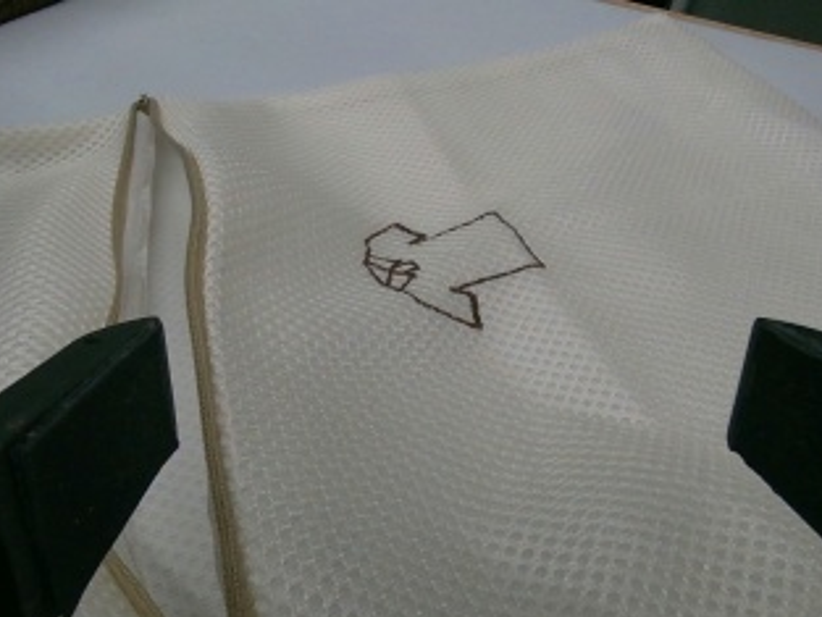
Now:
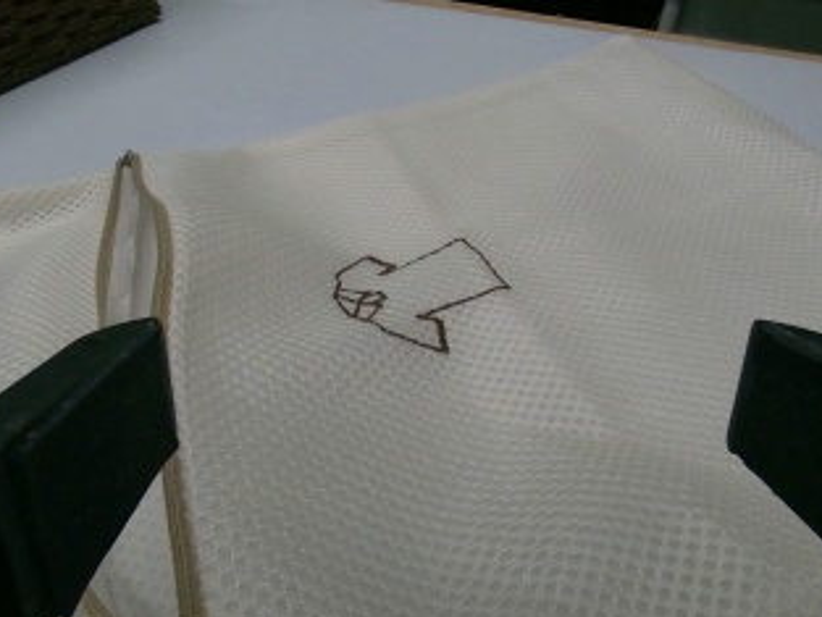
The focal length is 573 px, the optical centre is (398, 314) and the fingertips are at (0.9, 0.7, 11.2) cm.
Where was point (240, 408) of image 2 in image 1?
[277, 374]
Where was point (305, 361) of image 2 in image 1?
[341, 328]
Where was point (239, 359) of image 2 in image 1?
[274, 322]
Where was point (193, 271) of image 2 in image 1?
[227, 226]
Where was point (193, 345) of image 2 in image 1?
[228, 304]
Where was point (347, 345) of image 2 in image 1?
[382, 315]
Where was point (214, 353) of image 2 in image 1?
[249, 314]
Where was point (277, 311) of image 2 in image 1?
[309, 274]
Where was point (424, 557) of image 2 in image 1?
[465, 539]
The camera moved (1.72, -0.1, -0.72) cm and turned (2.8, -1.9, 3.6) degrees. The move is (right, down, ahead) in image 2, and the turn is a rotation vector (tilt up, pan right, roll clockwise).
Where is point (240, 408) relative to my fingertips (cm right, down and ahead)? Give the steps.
Match in image 1: (277, 374)
Lens distortion: small
Without the rotation = (277, 374) rotated by (-2.8, 1.9, -3.6) degrees = (301, 409)
Shift in x = 301 − 240 = 61 px
Pixels from centre = 301 − 398 = -97 px
Depth = (focal length × move right − pixels from centre × move ahead) / shift = (573 × 1.72 − (-97) × (-0.72)) / 61 = (985.56 − 69.84) / 61 = 915.72 / 61 = 15.0 cm
Right of the camera = (x − centre x) × depth / focal length = (240 − 398) × 15.0 / 573 = -4.1 cm
Down from the camera = (y − centre y) × depth / focal length = (408 − 314) × 15.0 / 573 = 2.5 cm
Offset = (right, down, depth) − fingertips = (-4.1, 2.5, 15.0) − (0.9, 0.7, 11.2) = (-5.0, 1.8, 3.8) cm
Between the fingers? no
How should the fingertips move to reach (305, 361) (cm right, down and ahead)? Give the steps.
Match in image 1: (341, 328)
Lens distortion: small
Without the rotation = (341, 328) rotated by (-2.8, 1.9, -3.6) degrees = (362, 359)
Shift in x = 362 − 305 = 57 px
Pixels from centre = 362 − 398 = -36 px
Depth = (focal length × move right − pixels from centre × move ahead) / shift = (573 × 1.72 − (-36) × (-0.72)) / 57 = (985.56 − 25.92) / 57 = 959.64 / 57 = 16.8 cm
Right of the camera = (x − centre x) × depth / focal length = (305 − 398) × 16.8 / 573 = -2.7 cm
Down from the camera = (y − centre y) × depth / focal length = (361 − 314) × 16.8 / 573 = 1.4 cm
Offset = (right, down, depth) − fingertips = (-2.7, 1.4, 16.8) − (0.9, 0.7, 11.2) = (-3.6, 0.7, 5.6) cm
Between the fingers? no
